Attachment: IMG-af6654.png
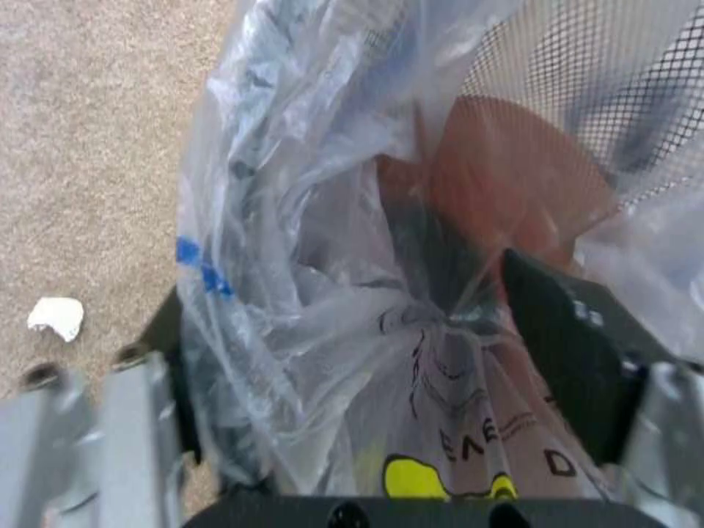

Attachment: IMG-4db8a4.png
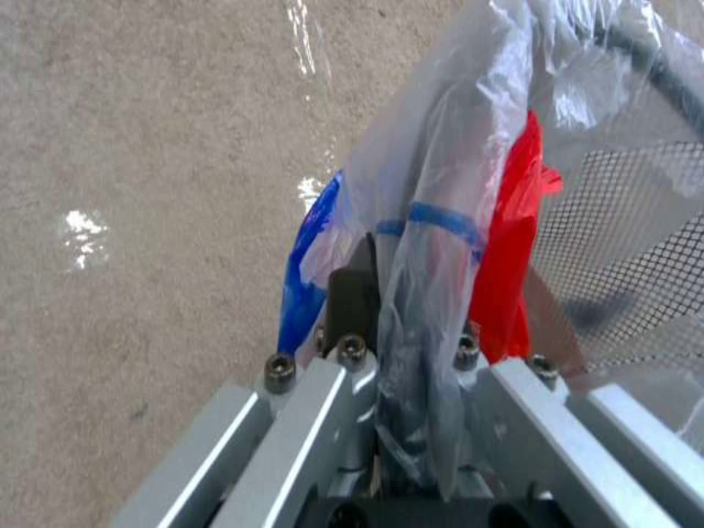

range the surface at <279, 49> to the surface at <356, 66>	4.1 inches
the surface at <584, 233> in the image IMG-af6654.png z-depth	8.1 inches
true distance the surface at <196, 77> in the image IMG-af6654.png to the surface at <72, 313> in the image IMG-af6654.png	7.7 inches
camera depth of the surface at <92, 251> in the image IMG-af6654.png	12.3 inches
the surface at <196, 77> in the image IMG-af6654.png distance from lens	13.8 inches
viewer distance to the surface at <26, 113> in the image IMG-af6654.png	12.8 inches
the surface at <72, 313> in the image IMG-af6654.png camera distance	11.8 inches
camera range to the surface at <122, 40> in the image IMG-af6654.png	13.6 inches
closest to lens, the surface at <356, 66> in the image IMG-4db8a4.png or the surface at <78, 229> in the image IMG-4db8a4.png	the surface at <78, 229> in the image IMG-4db8a4.png
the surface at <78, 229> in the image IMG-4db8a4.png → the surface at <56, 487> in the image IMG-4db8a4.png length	6.4 inches
